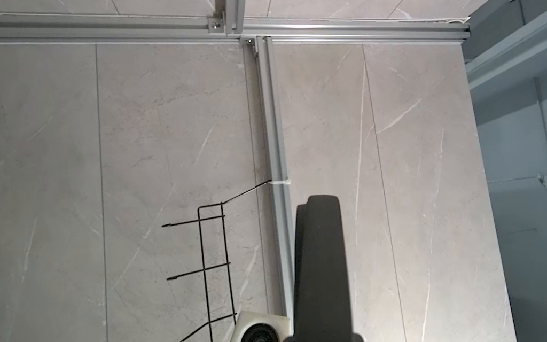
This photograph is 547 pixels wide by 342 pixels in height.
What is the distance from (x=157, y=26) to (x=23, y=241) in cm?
39.1

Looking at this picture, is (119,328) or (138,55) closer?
(119,328)

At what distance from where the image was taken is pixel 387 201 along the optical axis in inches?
27.82

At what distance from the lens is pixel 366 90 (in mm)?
732

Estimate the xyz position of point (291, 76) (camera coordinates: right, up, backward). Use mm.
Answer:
(40, 178, -713)

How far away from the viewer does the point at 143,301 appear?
2.080 ft

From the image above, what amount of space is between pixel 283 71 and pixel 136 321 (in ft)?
1.590

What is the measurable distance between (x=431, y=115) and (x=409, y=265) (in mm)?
305

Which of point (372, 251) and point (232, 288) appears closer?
point (232, 288)

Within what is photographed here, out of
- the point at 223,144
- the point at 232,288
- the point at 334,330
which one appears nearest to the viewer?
the point at 334,330

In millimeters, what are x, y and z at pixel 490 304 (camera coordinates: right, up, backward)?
(456, -261, -705)

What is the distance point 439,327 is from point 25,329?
0.705 m

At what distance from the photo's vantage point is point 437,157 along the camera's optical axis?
2.407 ft

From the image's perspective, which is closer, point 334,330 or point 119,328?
point 334,330

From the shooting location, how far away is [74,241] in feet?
2.082

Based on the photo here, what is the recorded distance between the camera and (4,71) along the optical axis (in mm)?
652

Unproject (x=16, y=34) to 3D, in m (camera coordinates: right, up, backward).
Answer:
(-0.408, 0.208, -0.637)

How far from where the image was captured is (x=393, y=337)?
2.203ft

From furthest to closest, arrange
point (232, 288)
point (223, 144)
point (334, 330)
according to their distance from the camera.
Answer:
point (223, 144), point (232, 288), point (334, 330)

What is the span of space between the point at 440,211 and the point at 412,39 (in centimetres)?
35.7

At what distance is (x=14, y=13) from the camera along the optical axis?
0.626 meters

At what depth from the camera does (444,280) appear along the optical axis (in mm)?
699

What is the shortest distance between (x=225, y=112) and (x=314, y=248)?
62.3 centimetres
